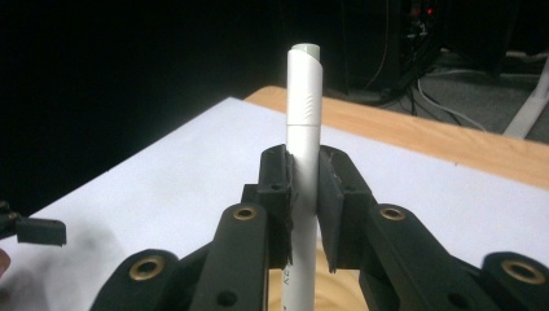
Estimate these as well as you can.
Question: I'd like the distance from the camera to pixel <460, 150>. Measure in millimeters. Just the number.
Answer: 335

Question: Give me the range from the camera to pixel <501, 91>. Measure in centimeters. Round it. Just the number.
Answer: 145

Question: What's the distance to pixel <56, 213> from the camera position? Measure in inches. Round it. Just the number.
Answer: 15

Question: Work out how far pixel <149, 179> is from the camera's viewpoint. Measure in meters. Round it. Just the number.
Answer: 0.39

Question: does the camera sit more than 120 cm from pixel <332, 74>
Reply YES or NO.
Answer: YES

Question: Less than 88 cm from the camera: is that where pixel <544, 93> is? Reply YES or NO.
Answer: NO

